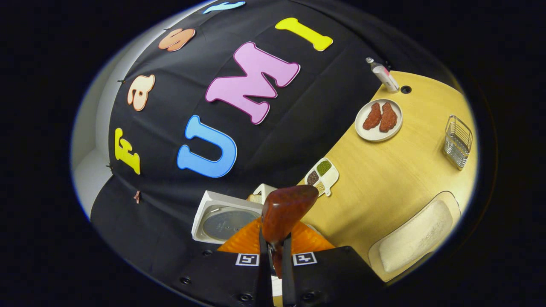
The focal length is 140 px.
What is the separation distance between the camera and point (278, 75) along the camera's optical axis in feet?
1.633

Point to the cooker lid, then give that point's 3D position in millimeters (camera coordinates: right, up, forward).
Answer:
(224,221), at (-143, -214, 337)

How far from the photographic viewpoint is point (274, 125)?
60.4cm

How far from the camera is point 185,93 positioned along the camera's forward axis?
1.502 ft

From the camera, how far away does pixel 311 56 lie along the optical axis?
461 mm

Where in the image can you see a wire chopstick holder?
[458,140]

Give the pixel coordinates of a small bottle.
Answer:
[384,76]

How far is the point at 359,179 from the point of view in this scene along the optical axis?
39.8cm

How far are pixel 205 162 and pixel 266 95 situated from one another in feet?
1.500

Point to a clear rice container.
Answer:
(416, 236)

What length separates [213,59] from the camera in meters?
0.416

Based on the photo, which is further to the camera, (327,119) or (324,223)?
(327,119)

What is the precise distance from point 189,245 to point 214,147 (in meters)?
0.819

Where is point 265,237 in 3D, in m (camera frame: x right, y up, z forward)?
(-0.007, -0.071, 0.090)

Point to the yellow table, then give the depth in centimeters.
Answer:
(384,178), 31.3 centimeters

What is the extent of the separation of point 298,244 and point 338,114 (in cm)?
68.6

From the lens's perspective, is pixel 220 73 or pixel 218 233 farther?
pixel 220 73

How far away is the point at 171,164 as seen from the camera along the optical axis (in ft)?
1.914

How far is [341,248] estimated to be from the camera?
61 mm

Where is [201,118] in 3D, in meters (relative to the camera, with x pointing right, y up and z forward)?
(-0.326, 0.194, 0.533)

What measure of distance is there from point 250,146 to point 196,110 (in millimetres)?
318

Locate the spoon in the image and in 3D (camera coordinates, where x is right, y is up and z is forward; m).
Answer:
(286,209), at (0.007, -0.037, 0.079)

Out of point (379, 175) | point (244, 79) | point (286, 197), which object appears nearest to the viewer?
point (286, 197)
